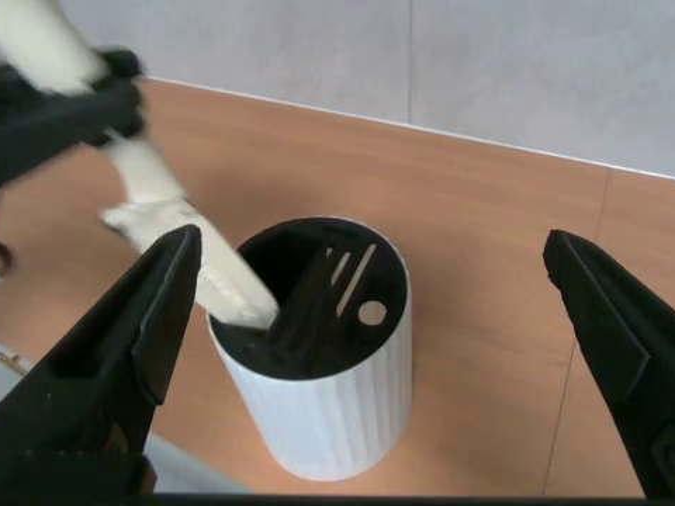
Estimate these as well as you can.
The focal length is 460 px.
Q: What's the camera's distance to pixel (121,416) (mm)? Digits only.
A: 85
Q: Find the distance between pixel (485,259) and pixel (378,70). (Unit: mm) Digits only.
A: 348
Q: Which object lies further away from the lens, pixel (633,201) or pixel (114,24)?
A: pixel (114,24)
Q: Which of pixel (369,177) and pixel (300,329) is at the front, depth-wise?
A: pixel (300,329)
